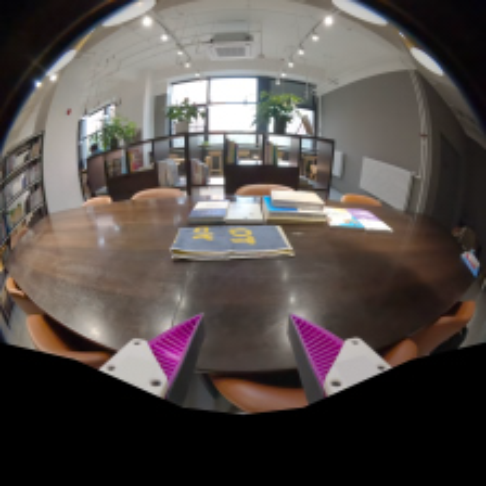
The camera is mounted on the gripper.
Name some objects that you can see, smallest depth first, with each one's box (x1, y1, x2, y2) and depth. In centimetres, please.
- brown leather chair: [210, 375, 308, 412], 22.4 cm
- book: [169, 226, 295, 260], 58.2 cm
- book: [271, 191, 325, 210], 76.0 cm
- book: [189, 200, 230, 223], 77.9 cm
- book: [226, 202, 265, 223], 78.2 cm
- book: [347, 208, 393, 232], 79.5 cm
- brown leather chair: [130, 189, 184, 200], 112.9 cm
- brown leather chair: [341, 193, 382, 206], 113.8 cm
- brown leather chair: [234, 184, 293, 195], 114.6 cm
- brown leather chair: [82, 195, 113, 206], 115.7 cm
- green potted plant: [254, 91, 302, 135], 150.2 cm
- green potted plant: [89, 117, 137, 150], 157.8 cm
- green potted plant: [167, 98, 206, 135], 166.5 cm
- white radiator: [360, 156, 412, 210], 244.7 cm
- white radiator: [332, 152, 345, 178], 416.5 cm

